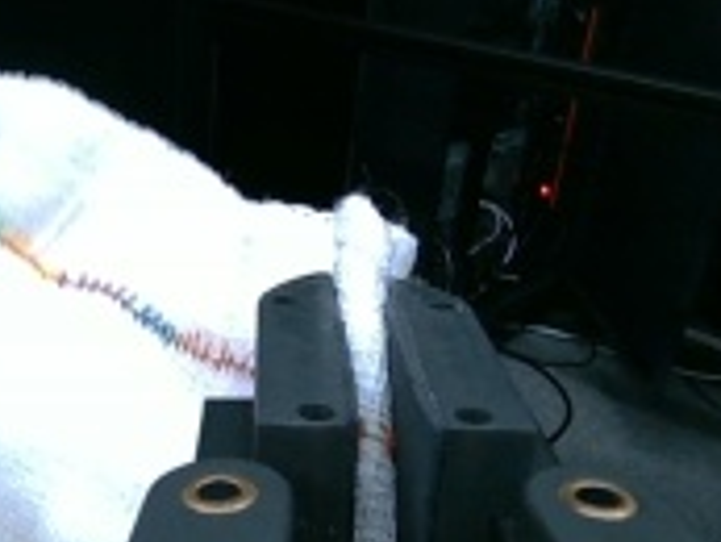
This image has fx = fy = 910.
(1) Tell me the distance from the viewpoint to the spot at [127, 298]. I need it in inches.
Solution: Looks like 5.4 inches.
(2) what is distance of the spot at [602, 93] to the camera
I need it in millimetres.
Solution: It's roughly 1123 millimetres from the lens.
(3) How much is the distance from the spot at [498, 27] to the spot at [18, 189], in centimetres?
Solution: Just about 189.3 centimetres.
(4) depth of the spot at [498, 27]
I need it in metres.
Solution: 1.945 metres from the camera.
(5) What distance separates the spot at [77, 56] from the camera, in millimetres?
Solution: Close to 1385 millimetres.
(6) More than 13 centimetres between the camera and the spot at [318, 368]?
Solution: no
